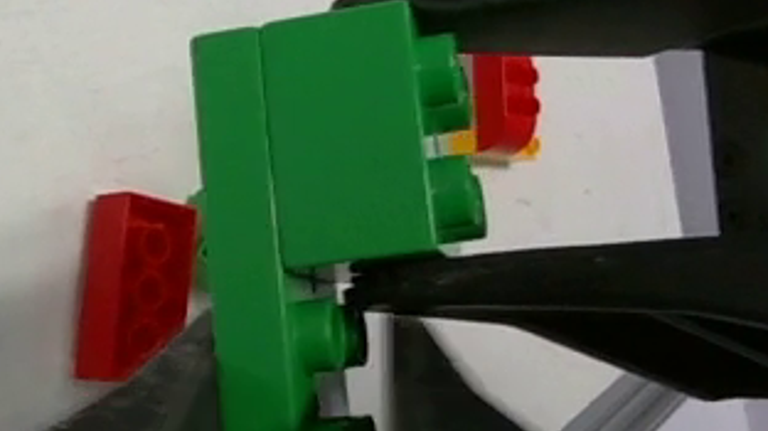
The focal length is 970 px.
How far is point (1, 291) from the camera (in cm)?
31.3
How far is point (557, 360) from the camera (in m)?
0.59
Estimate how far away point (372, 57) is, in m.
0.12
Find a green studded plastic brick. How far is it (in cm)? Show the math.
Position in the image: (360, 89)
Edge pixels: (356, 8), (386, 258)
Span in pixels = sqrt((386 - 356)^2 + (258 - 8)^2) = 252 px
Actual span: about 3.2 cm
Distance = focal length * actual span / span in pixels = 970 * 3.2 / 252 = 12.3 cm
